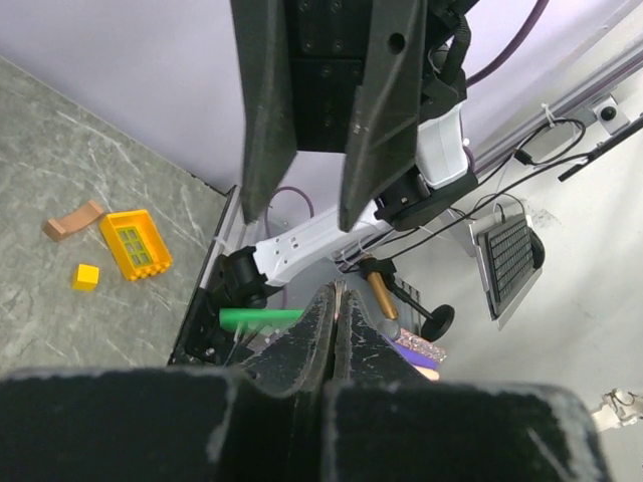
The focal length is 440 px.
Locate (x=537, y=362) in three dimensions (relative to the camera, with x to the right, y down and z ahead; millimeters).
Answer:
(851, 478, 1631)

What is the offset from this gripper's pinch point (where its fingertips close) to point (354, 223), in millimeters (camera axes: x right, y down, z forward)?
(7, -26, 31)

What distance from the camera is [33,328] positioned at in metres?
0.558

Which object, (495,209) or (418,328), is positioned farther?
(418,328)

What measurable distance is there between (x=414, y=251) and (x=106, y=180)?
79.0 cm

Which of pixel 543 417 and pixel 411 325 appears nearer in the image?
pixel 543 417

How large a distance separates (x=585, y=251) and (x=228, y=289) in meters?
1.045

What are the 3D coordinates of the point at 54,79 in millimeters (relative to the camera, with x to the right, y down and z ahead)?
(-456, -278, 784)

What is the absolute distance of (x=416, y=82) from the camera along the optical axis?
0.201m

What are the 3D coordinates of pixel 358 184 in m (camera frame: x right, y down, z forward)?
(0.015, -0.023, 0.175)

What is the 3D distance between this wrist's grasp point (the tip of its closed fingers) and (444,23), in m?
0.232

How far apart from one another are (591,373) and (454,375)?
56.8 centimetres

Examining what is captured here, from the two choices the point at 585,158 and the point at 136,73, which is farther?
the point at 136,73

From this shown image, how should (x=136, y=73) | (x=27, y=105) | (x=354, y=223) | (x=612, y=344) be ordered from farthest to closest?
(x=612, y=344) > (x=136, y=73) > (x=27, y=105) > (x=354, y=223)

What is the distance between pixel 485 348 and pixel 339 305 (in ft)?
5.310

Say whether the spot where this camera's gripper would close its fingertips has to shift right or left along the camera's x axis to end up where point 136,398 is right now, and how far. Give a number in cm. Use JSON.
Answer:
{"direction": "left", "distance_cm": 2.1}

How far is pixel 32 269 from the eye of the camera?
0.593 m

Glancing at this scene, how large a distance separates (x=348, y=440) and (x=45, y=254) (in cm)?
68.9

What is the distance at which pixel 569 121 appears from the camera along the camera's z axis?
2.272 ft

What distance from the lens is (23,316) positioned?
55.8 centimetres

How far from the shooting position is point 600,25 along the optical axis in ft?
2.292

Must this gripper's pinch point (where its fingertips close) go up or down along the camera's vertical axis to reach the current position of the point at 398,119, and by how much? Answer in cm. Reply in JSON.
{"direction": "up", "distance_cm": 7.5}

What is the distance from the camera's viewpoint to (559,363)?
162.7cm

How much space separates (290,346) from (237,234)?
0.783 m

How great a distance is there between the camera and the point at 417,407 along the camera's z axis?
32 mm

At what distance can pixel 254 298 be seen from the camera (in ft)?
2.138

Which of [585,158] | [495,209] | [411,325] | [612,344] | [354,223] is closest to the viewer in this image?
[354,223]
